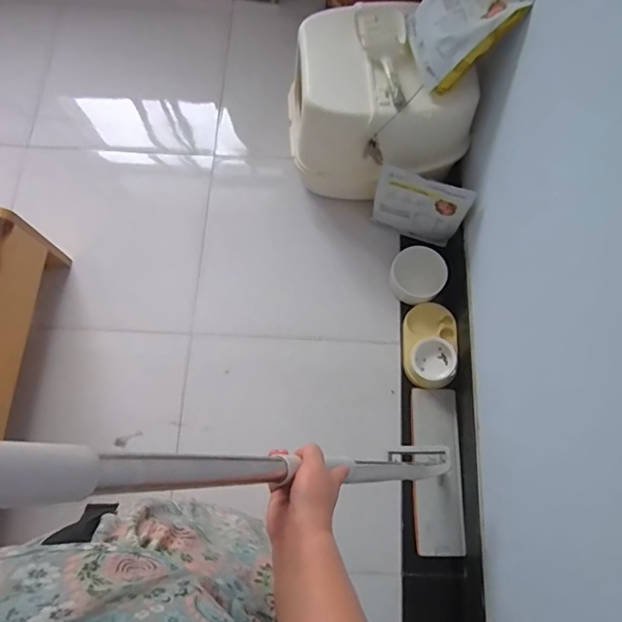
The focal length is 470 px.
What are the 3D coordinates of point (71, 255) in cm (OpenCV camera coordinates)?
(-72.8, -16.9, 146.1)

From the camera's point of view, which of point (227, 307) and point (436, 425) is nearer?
point (436, 425)

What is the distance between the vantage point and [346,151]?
4.197ft

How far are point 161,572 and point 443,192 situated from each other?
115.2 centimetres

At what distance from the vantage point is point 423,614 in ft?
3.82

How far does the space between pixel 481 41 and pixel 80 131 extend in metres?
1.68

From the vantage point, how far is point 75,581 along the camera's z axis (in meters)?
0.28

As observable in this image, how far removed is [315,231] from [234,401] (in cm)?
58.6

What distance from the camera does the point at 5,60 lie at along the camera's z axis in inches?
70.92

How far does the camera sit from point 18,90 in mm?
1831

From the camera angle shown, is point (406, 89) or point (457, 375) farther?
point (457, 375)

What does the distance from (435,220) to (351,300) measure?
0.34m

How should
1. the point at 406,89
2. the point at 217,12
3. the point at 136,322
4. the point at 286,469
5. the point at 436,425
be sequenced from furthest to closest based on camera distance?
the point at 217,12
the point at 136,322
the point at 436,425
the point at 406,89
the point at 286,469

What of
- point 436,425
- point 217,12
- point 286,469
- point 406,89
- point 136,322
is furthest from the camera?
point 217,12

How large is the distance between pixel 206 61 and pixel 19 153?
90.7 centimetres

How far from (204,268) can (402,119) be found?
729 mm

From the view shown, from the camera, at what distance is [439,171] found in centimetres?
136.4

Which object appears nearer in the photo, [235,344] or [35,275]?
[35,275]

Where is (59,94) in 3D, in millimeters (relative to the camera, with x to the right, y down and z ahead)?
(-1034, -893, 1997)

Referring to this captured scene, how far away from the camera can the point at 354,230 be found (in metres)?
1.49

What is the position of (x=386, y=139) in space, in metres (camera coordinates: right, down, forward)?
(0.187, -0.423, 1.171)

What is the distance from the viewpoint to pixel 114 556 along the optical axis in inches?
12.54

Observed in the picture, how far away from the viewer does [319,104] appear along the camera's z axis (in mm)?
1219
